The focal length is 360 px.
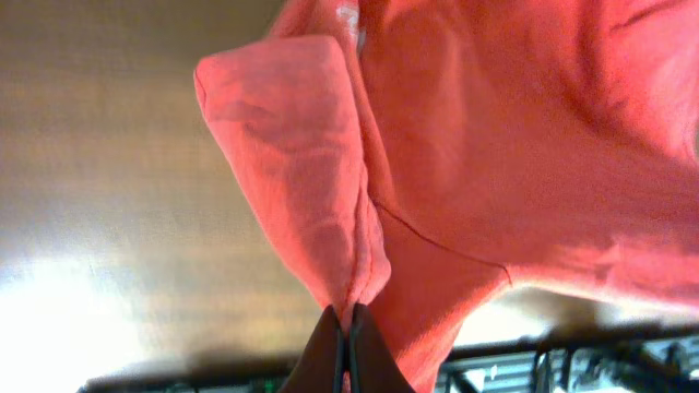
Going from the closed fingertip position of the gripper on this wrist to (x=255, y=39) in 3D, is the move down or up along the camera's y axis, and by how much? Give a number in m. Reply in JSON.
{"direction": "up", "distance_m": 0.195}

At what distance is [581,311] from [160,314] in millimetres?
547

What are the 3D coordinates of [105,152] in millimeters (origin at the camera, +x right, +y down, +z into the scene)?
(-244, -45, 348)

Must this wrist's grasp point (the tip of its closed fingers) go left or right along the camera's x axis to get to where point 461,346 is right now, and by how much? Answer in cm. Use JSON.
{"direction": "right", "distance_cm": 14.6}

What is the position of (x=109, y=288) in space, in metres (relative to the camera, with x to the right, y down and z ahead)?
(-0.252, 0.096, 0.367)

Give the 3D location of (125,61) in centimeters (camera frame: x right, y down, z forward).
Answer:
(-22.0, -13.2, 34.1)

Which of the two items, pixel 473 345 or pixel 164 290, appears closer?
pixel 164 290

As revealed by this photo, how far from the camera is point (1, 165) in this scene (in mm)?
332

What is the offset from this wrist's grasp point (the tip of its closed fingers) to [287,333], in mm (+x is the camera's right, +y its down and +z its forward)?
(-73, 126, 319)

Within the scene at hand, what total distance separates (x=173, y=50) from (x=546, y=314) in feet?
1.835

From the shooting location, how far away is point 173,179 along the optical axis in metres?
0.365

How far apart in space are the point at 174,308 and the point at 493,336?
0.399 m

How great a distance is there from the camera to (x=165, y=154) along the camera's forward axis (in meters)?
0.360

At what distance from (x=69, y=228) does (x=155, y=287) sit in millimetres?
101

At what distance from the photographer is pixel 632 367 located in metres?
0.480

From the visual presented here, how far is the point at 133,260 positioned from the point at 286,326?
180 mm

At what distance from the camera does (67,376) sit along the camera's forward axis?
14.61 inches

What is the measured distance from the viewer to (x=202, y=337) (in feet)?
1.294

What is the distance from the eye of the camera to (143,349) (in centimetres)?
38.3

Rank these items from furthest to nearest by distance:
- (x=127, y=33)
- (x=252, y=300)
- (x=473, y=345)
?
1. (x=473, y=345)
2. (x=252, y=300)
3. (x=127, y=33)

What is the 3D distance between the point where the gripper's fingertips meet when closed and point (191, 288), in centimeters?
34.3

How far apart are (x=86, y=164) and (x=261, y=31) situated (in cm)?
21.9

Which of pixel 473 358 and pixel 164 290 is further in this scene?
pixel 473 358

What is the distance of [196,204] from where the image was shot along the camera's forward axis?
37.3cm

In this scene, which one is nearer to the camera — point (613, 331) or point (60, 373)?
point (60, 373)

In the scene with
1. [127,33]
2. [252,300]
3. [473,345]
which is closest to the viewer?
[127,33]

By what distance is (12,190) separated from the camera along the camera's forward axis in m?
0.337
